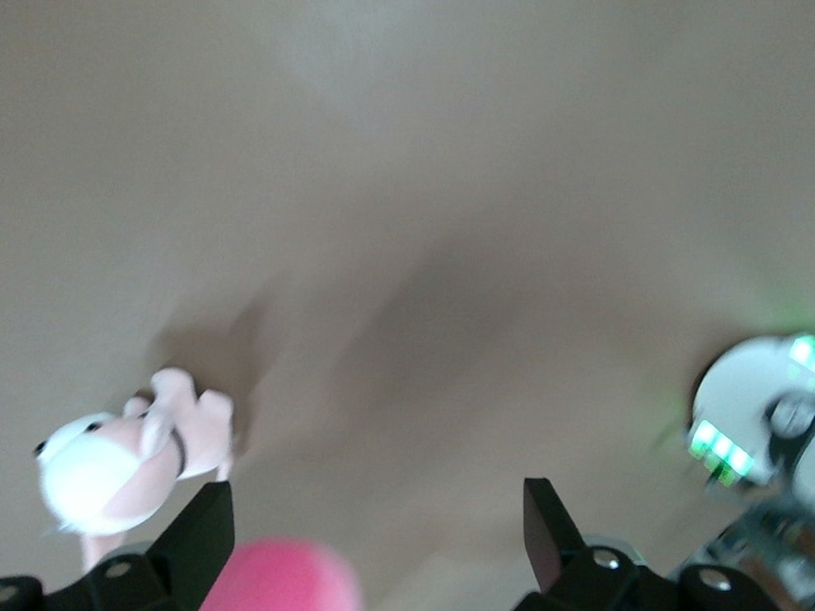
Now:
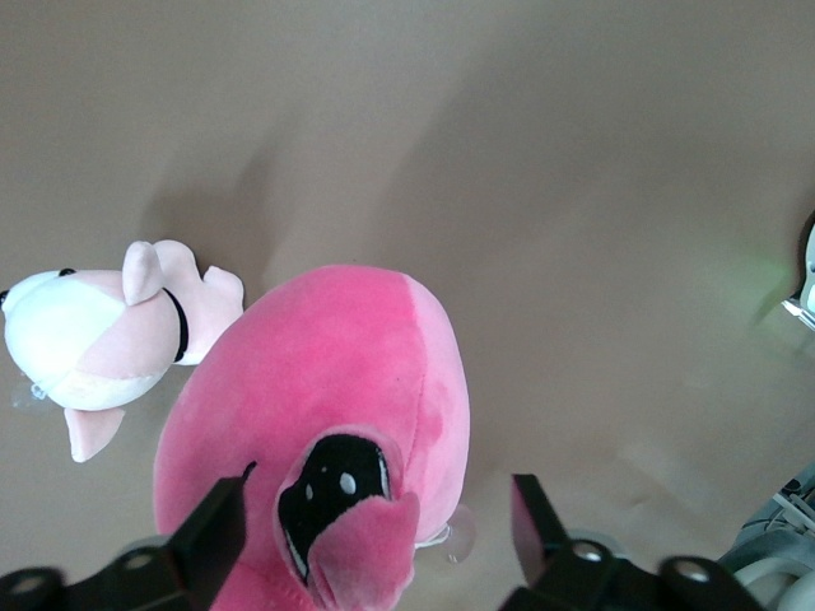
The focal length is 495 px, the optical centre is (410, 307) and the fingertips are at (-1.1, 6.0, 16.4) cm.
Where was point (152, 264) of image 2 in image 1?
[164, 427]
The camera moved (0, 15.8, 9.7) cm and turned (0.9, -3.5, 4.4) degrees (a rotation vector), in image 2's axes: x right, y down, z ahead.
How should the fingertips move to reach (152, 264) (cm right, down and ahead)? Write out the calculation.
In image 1: (164, 427)
Lens distortion: small
With the camera's turn undone = (164, 427) rotated by (-0.9, 3.5, -4.4) degrees = (210, 449)
Disparity in y = 449 - 264 = 185 px
Pixels from centre = 449 - 307 = 142 px
Depth = (focal length × move down - pixels from centre × move ahead) / disparity = (495 × 15.8 - 142 × 9.7) / 185 = (7821 - 1377.4) / 185 = 6443.6 / 185 = 34.8 cm
Right of the camera ≈ -18.3 cm
Down from the camera ≈ -3.1 cm
From the fingertips = (right, down, depth) - fingertips = (-18.3, -3.1, 34.8) - (-1.1, 6.0, 16.4) = (-17.2, -9.1, 18.4) cm
Between the fingers? no
